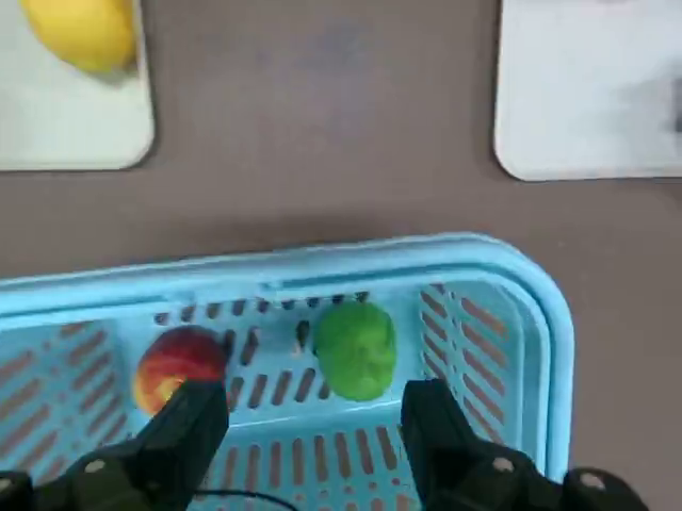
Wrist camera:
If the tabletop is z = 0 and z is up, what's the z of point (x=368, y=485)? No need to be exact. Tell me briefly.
Its height is 8 cm.
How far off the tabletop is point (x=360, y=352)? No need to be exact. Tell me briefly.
It's 7 cm up.
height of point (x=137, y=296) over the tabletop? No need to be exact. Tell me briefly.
Its height is 18 cm.
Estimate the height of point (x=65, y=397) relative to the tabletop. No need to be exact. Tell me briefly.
Its height is 8 cm.
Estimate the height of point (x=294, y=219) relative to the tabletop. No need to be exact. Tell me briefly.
It's 0 cm up.
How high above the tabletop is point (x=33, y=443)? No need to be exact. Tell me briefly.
Its height is 11 cm.
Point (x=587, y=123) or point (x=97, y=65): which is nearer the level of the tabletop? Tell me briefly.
Point (x=587, y=123) is lower.
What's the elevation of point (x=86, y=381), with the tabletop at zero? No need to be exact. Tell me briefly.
Its height is 6 cm.
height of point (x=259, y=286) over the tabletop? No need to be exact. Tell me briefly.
It's 17 cm up.
